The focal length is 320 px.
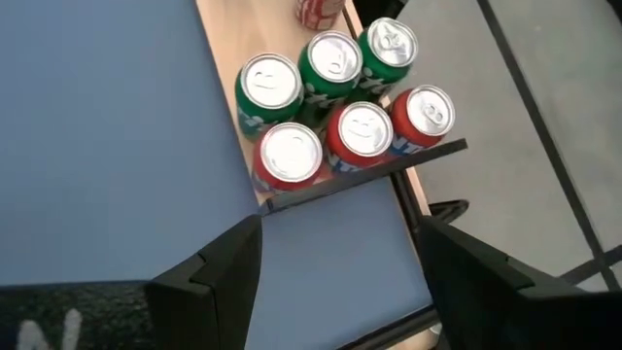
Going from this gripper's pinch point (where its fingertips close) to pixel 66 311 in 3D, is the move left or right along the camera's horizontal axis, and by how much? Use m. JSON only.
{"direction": "left", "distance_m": 0.039}

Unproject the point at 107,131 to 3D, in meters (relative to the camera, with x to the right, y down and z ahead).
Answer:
(-0.268, -0.058, 0.401)

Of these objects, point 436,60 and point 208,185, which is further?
point 436,60

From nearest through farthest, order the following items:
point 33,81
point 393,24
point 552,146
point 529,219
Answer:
point 393,24 < point 33,81 < point 529,219 < point 552,146

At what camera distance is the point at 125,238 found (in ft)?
1.259

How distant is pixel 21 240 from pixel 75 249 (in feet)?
0.184

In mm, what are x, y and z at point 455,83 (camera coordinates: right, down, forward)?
(696, -464, 1550)

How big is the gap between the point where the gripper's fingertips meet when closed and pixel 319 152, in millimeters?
180

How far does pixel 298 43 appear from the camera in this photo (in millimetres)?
436

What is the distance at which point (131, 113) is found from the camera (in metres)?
0.412

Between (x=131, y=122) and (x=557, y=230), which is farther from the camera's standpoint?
(x=557, y=230)

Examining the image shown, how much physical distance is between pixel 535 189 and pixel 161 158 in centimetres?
169.3

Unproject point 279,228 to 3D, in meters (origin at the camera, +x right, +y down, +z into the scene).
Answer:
(-0.048, 0.071, 0.428)

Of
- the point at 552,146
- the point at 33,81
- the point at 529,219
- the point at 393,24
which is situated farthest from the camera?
the point at 552,146

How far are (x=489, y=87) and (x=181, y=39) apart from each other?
1596 millimetres

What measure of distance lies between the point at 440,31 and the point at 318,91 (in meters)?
1.574

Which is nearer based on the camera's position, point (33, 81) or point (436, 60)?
point (33, 81)

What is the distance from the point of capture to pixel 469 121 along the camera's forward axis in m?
1.521

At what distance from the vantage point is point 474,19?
165.9cm

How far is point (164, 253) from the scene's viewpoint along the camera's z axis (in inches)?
15.38

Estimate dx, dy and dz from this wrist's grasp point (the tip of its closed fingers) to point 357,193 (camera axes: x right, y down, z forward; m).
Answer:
(0.051, 0.007, 0.350)

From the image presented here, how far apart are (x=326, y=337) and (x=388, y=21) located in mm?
391

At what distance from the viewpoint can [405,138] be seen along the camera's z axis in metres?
0.324

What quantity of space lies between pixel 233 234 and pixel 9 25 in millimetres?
531

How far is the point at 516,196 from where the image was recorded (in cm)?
148.6

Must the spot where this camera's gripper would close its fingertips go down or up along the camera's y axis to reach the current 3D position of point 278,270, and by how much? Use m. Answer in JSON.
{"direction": "down", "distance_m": 0.107}

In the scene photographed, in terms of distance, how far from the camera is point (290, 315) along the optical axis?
0.411 m
